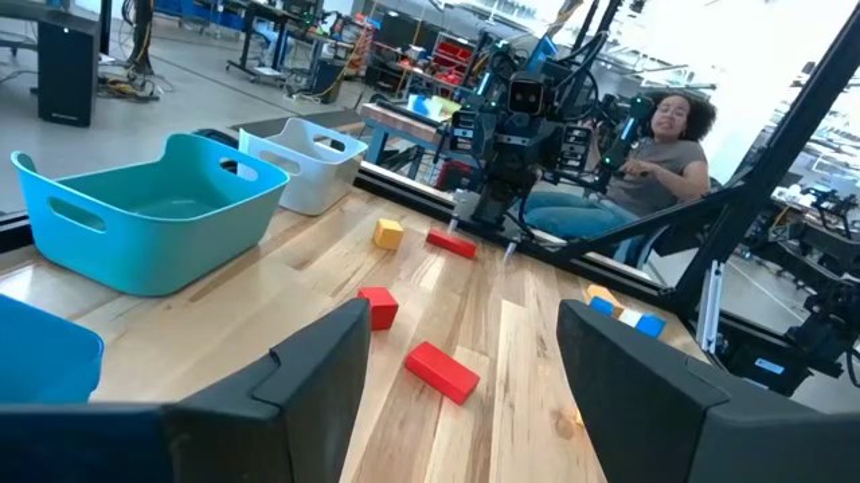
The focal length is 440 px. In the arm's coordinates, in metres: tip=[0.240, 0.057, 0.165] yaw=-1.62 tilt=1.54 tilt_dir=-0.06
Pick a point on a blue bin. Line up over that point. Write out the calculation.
Blue bin: at (139, 223)
Spot straight below the gripper: below the picture
Offset right in the picture ≈ -0.190 m
Offset up in the picture ≈ 0.186 m
Picture right, in the arm's axes = (cos(yaw), sin(yaw)) = (cos(-1.62), sin(-1.62)) = (-0.049, -0.999)
Picture up, in the arm's axes = (-sin(yaw), cos(yaw)) = (0.999, -0.049)
Move = offset right × picture right + offset up × picture up = -0.190 × (-0.049, -0.999) + 0.186 × (0.999, -0.049) = (0.195, 0.181) m
Goal = tip + move = (0.240, 0.057) + (0.195, 0.181) = (0.435, 0.238) m
Distance to move = √(0.195² + 0.181²) = 0.266 m
Already lined up (within 0.02 m)? 0.266 ≥ 0.02, so no
